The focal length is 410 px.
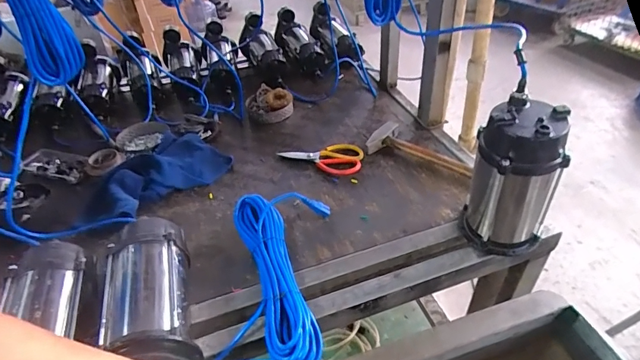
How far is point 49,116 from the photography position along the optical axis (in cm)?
109.6

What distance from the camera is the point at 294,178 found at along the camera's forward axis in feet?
3.05

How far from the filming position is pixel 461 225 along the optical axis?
77.2 cm

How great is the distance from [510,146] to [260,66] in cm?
87.8

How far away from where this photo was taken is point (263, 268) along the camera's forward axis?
717 mm

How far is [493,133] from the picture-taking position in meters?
0.62

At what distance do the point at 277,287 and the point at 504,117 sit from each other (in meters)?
0.44

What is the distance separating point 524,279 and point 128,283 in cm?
74.0

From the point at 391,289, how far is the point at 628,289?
1255mm

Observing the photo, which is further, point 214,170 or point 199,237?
point 214,170

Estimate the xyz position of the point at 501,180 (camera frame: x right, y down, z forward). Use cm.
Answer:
(28.2, 0.1, 62.9)

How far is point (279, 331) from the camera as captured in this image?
603 mm

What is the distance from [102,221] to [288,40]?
33.50 inches

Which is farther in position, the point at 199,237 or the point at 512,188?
the point at 199,237

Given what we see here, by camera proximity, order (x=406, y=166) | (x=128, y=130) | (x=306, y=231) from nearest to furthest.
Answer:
(x=306, y=231) < (x=406, y=166) < (x=128, y=130)

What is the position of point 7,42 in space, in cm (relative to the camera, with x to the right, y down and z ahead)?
(-112.8, -49.7, 146.2)

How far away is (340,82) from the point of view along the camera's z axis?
1.24 metres

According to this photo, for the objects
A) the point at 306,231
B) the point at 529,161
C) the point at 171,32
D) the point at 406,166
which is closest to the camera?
the point at 529,161

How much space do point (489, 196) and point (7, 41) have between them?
5.542 feet

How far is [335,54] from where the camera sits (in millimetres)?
1175

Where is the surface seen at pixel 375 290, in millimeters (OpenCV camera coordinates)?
(94, 187, 688)

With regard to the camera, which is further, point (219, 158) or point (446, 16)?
point (219, 158)

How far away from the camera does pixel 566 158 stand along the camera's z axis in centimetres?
60.4
